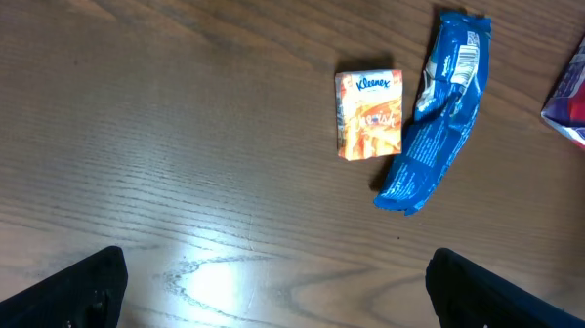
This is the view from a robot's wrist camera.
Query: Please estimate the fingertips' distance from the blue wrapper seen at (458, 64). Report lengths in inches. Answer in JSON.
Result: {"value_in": 10.3}
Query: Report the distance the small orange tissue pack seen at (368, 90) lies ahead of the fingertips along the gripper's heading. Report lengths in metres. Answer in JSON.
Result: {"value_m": 0.186}
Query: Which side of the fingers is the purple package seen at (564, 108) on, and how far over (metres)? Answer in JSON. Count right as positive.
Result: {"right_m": 0.294}
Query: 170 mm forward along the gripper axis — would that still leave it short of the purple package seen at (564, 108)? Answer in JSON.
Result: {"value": true}
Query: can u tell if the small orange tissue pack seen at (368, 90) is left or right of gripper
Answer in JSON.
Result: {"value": "right"}
